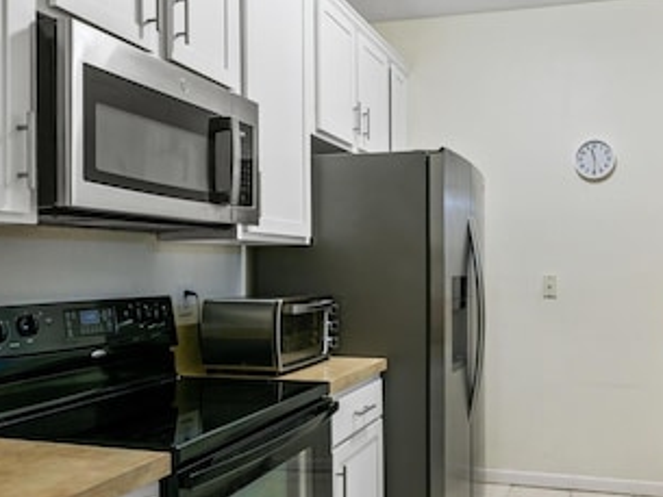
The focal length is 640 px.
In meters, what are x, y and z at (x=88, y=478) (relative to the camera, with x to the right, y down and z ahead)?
(-0.40, 0.39, 1.16)

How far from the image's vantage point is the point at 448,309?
2.37m

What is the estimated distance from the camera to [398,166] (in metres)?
2.40

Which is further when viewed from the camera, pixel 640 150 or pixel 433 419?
pixel 640 150

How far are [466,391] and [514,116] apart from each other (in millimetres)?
1621

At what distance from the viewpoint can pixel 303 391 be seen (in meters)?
1.83

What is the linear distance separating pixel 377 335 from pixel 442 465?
0.54 m

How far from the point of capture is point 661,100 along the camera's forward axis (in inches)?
122

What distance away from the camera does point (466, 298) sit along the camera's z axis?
102 inches

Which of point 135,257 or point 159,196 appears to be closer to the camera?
point 159,196

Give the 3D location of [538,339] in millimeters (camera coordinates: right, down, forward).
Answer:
(1123, 495, 3323)

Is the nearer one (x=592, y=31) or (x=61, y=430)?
(x=61, y=430)

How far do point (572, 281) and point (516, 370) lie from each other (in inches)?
22.6

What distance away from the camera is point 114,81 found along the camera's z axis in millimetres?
1530

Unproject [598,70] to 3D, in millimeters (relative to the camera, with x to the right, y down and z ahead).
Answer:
(1419, -946, 3232)

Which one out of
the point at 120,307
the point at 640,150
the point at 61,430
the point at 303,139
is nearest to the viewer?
the point at 61,430

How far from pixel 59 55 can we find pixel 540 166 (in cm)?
255

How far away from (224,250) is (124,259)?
52 cm

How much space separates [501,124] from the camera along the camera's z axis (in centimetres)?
345

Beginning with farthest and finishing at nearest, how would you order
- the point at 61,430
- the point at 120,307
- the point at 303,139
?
1. the point at 303,139
2. the point at 120,307
3. the point at 61,430

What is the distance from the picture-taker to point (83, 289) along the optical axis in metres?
1.94

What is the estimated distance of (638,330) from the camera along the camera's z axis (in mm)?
3112

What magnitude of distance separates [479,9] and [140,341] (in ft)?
8.33
